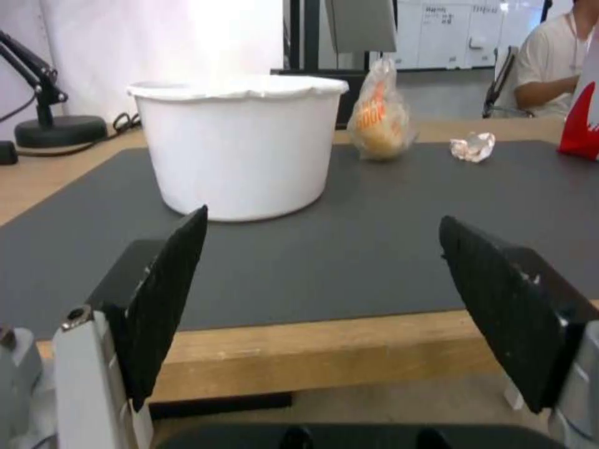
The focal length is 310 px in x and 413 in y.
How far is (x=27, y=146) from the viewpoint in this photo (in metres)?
0.514

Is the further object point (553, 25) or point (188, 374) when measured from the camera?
point (553, 25)

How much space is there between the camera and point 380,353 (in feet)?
0.582

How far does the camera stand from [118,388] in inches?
2.98

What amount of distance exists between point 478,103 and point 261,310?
357.1 cm

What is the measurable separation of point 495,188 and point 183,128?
13.78 inches

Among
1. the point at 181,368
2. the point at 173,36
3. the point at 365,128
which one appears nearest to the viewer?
the point at 181,368

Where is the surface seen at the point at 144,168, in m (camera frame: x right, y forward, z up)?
(-0.213, 0.414, 0.060)

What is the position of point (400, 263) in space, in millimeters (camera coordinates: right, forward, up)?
(78, 234, -22)

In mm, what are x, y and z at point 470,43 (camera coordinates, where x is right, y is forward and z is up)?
(1585, 2780, 1271)

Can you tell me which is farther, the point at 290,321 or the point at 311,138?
the point at 311,138

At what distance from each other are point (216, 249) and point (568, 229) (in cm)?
31.6

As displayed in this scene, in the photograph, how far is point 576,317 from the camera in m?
0.069

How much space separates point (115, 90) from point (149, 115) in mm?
606

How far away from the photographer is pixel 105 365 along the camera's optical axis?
66mm

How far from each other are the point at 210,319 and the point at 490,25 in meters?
3.466

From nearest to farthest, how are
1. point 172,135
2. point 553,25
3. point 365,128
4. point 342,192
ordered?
point 172,135 < point 342,192 < point 365,128 < point 553,25

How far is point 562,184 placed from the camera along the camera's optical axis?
372mm

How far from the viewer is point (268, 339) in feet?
0.581

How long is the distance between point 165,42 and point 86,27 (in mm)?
180

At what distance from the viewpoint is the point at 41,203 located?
308mm

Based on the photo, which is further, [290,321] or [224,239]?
[224,239]

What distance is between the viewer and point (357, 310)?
19.3 cm
